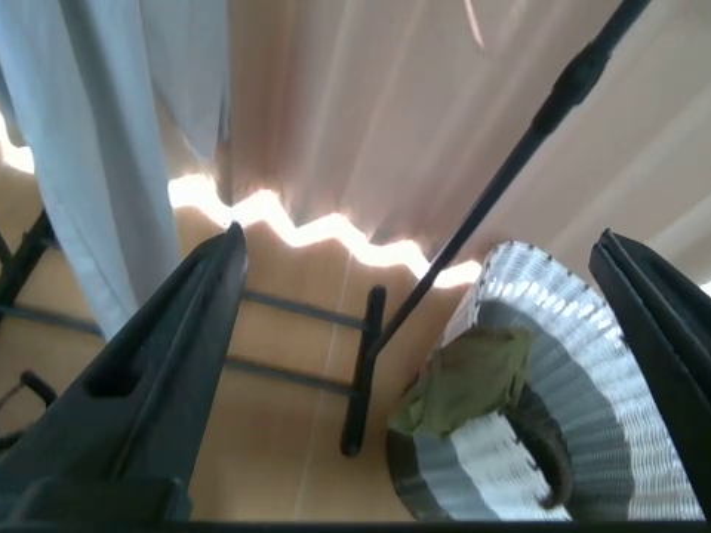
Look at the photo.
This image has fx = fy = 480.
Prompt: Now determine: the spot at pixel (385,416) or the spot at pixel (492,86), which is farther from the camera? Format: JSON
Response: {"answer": "spot at pixel (385,416)"}

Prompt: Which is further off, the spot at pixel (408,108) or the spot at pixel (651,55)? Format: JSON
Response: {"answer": "spot at pixel (408,108)"}

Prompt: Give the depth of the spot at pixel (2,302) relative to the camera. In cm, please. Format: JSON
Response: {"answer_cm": 88.8}

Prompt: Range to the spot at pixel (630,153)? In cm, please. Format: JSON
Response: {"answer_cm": 80.9}

